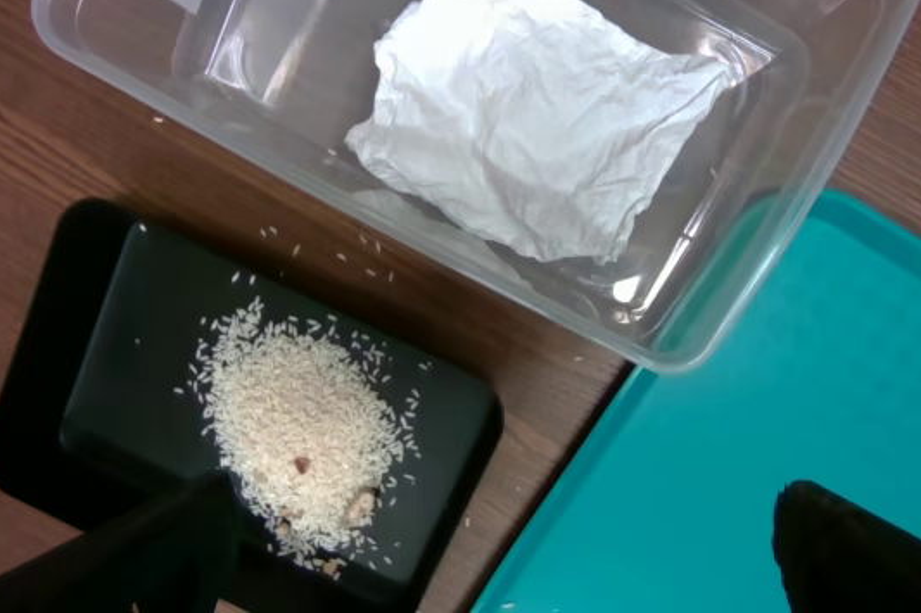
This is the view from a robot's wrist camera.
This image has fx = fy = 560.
Ignoring sideways offset, the black tray @ (95, 442) is ahead of the fingertips along the approach axis by 21.6 cm.
In the gripper's forward direction, the gap from the tips to the teal tray @ (875, 389) measures 19.6 cm.
The lateral correction needed for the black tray @ (95, 442) is to the left.
